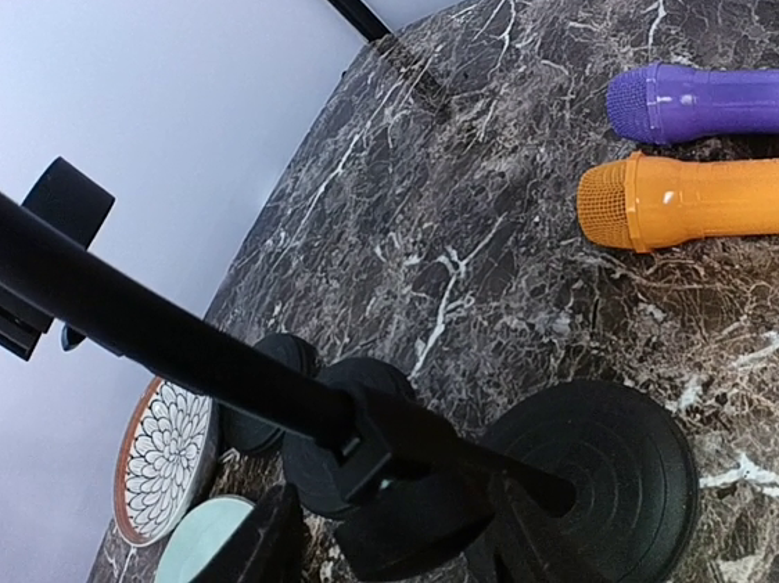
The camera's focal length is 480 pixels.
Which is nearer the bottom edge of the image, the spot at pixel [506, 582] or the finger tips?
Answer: The spot at pixel [506, 582]
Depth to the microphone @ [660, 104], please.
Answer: 0.211 m
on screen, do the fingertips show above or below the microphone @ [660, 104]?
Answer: Below
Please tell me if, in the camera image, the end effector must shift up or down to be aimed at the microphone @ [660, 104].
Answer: Up
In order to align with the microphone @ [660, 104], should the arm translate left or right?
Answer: Right
